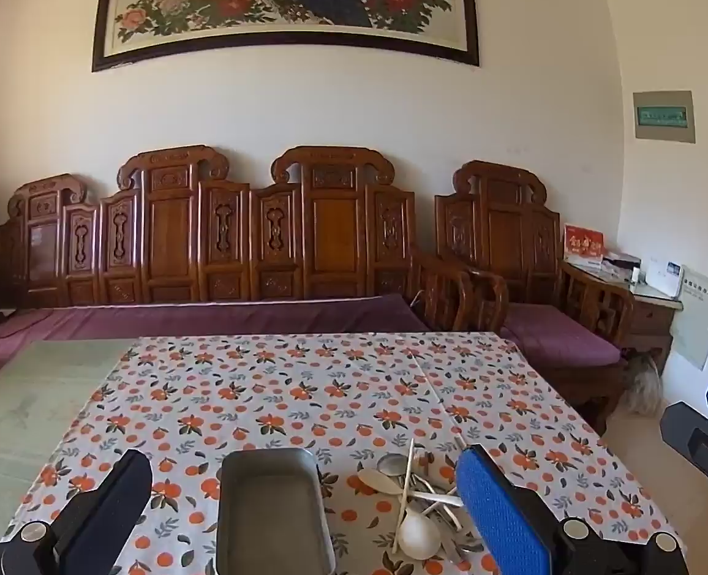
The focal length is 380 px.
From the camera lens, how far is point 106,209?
1435 millimetres

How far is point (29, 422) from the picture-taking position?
489 millimetres

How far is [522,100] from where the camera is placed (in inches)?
64.47

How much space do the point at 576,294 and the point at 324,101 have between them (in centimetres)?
144.2

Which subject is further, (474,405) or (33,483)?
(474,405)

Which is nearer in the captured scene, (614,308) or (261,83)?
(614,308)

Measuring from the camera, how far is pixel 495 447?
56.6cm

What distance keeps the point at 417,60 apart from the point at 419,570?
1.852 meters

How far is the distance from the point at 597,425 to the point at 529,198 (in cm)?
110.2

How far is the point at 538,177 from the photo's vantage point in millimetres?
1748

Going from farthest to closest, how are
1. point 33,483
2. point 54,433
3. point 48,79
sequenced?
point 48,79
point 54,433
point 33,483

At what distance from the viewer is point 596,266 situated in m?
1.744

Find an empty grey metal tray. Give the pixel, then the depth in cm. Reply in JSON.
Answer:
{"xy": [274, 531], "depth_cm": 38.0}

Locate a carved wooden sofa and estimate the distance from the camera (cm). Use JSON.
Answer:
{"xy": [242, 234], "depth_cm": 153.8}

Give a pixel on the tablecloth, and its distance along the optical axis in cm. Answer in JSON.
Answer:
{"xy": [279, 393], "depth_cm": 68.8}

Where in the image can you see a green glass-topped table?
(17, 418)

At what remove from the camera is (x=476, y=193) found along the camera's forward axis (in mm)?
1676

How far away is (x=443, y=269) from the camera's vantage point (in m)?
1.252

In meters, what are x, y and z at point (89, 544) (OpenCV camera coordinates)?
(-0.059, 0.057, 0.054)

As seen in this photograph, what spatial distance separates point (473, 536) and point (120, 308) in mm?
1542

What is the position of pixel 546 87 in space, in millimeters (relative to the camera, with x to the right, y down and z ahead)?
(1051, -1101, 1631)
